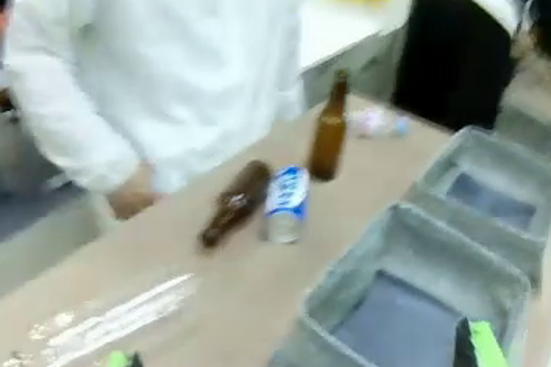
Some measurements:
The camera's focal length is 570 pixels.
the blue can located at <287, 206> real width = 2 inches
